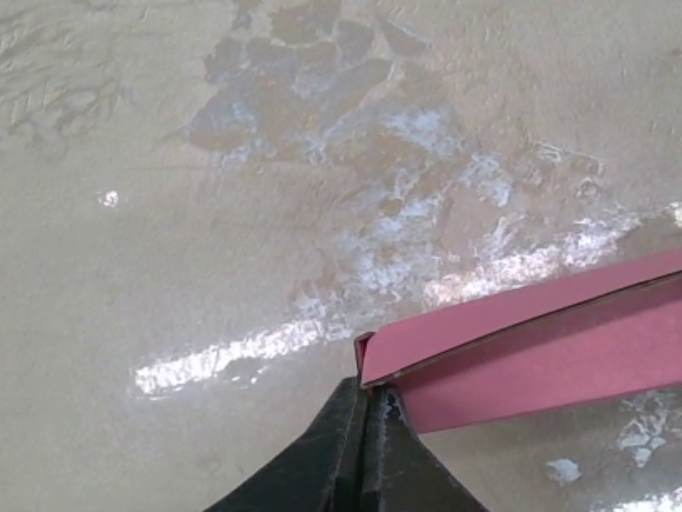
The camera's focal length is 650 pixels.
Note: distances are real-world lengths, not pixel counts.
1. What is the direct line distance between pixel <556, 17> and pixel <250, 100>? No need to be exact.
Estimated: 12 cm.
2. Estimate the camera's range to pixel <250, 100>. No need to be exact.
Its depth is about 26 cm.
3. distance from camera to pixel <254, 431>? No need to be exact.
Pixel <254, 431> sits about 24 cm away.
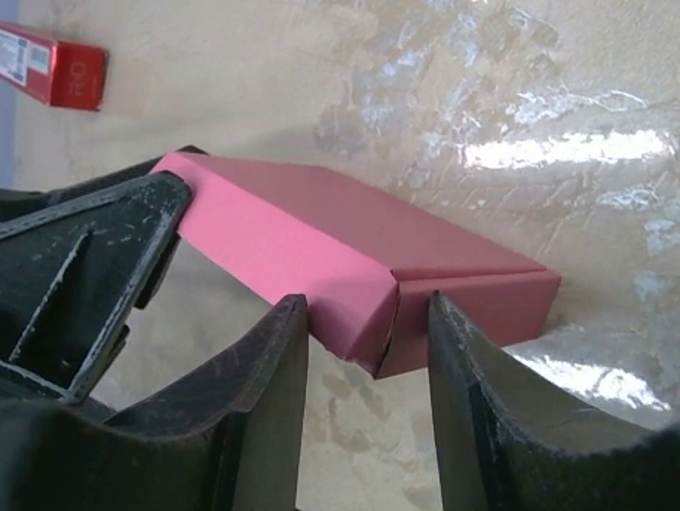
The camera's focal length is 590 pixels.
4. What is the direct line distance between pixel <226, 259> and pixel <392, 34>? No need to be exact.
Estimated: 13 cm.
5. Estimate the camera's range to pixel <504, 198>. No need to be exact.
Its depth is about 21 cm.
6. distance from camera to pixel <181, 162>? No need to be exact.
Pixel <181, 162> sits about 20 cm away.
